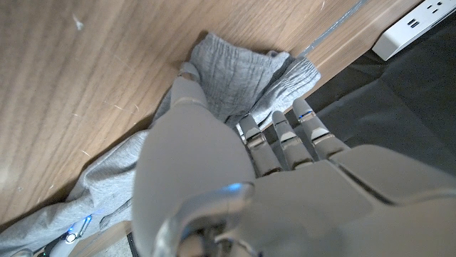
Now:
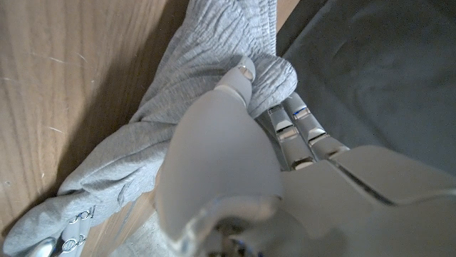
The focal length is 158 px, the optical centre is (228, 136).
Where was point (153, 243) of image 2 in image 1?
out of view
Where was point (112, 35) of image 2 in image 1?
[166, 96]
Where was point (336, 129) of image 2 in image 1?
hidden
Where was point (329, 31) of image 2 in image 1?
[338, 121]
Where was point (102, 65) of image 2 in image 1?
[148, 113]
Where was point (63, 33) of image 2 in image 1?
[133, 92]
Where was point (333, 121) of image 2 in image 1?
hidden
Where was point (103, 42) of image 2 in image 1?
[157, 100]
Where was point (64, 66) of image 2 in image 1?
[120, 111]
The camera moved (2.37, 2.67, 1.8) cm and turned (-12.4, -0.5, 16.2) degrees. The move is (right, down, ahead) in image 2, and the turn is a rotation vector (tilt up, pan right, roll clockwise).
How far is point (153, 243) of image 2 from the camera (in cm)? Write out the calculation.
Same point in image 1: out of view, so can't triangulate
Depth ≈ 87.8 cm
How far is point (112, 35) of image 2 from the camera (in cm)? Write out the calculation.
Same point in image 1: (166, 96)
Lens distortion: small, but non-square pixels can throw off triangulation
Depth ≈ 13.2 cm
